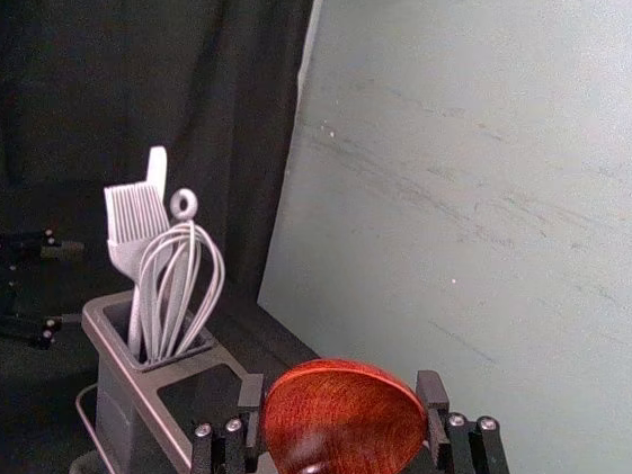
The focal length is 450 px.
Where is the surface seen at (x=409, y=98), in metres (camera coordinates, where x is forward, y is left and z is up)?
(0.727, -0.154, 0.229)

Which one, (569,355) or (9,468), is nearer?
(9,468)

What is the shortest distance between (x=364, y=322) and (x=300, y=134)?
39.8cm

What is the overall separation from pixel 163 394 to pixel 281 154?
2.298ft

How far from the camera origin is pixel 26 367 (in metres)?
0.417

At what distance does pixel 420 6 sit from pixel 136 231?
62.2cm

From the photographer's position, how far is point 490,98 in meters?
0.644

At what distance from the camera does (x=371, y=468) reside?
6.19 inches

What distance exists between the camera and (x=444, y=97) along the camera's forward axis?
689mm

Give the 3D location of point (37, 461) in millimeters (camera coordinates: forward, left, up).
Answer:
(347, 219, -176)

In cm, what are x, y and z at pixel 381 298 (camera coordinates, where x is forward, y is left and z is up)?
(83.9, -12.2, -11.6)

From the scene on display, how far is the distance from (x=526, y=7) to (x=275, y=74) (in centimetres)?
42.9

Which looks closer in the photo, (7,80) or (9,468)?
(9,468)

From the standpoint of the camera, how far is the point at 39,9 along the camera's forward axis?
24.34 inches

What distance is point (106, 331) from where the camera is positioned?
261mm

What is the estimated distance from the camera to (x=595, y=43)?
0.548 meters

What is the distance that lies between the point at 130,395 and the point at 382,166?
2.051 ft

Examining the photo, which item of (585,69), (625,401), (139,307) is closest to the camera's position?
(139,307)

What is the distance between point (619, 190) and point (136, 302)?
0.582 meters

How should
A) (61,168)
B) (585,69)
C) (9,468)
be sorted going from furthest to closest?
(61,168)
(585,69)
(9,468)

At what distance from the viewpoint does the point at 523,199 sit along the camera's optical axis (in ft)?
2.104

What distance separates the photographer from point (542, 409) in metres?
0.678

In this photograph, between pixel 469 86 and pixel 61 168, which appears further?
pixel 61 168
